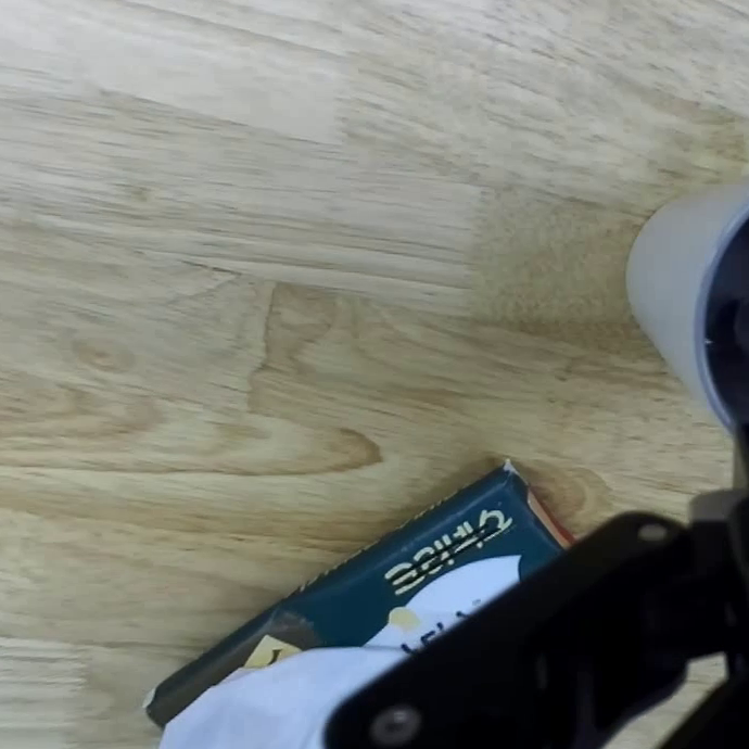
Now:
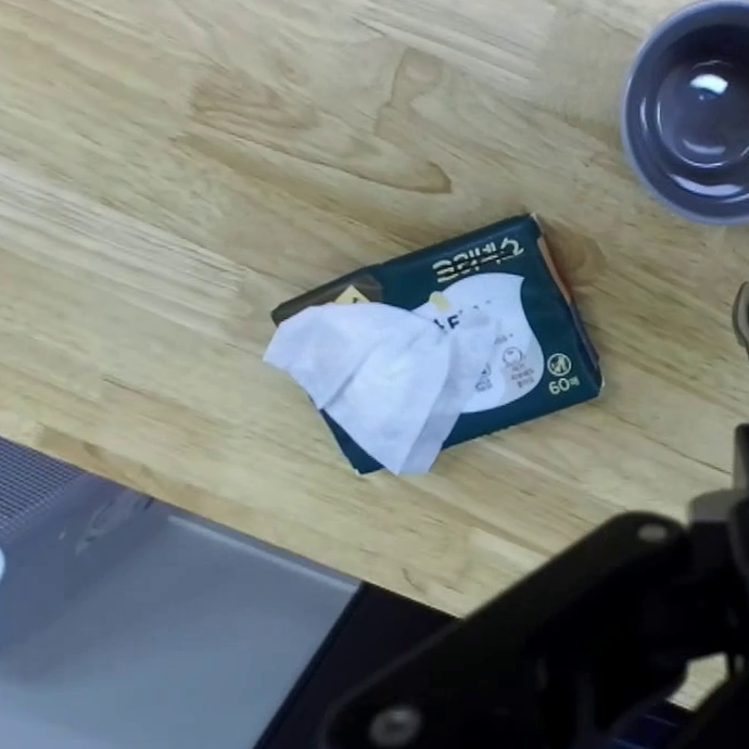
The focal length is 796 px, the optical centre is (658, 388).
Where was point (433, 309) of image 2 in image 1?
[397, 633]
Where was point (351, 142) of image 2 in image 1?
[217, 431]
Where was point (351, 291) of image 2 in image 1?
[267, 642]
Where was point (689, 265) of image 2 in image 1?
[719, 467]
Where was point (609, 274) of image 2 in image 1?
[619, 506]
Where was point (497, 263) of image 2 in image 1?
[479, 547]
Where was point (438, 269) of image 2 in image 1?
[393, 578]
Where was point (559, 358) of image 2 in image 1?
hidden
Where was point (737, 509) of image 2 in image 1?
on the gripper
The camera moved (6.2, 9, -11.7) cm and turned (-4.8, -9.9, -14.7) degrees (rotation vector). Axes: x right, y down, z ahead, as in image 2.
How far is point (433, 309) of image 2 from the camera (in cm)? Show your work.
Match in image 1: (397, 633)
Lens distortion: small
With the camera's turn undone = (397, 633) rotated by (4.8, 9.9, 14.7) degrees = (503, 501)
Shift in y = 501 − 309 = 192 px
Pixels from centre = 501 − 388 = 113 px
Depth = (focal length × move down − pixels from centre × move ahead) ÷ shift = (796 × 9 − 113 × (-11.7)) ÷ 192 = (7164 − (-1322.1)) ÷ 192 = 8486.1 ÷ 192 = 44.2 cm
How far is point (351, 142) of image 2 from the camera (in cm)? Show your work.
Match in image 1: (217, 431)
Lens distortion: small
With the camera's turn undone = (217, 431) rotated by (4.8, 9.9, 14.7) degrees = (391, 276)
Shift in y = 276 − 142 = 134 px
Pixels from centre = 276 − 388 = -112 px
Depth = (focal length × move down − pixels from centre × move ahead) ÷ shift = (796 × 9 − (-112) × (-11.7)) ÷ 134 = (7164 − 1310.4) ÷ 134 = 5853.6 ÷ 134 = 43.7 cm
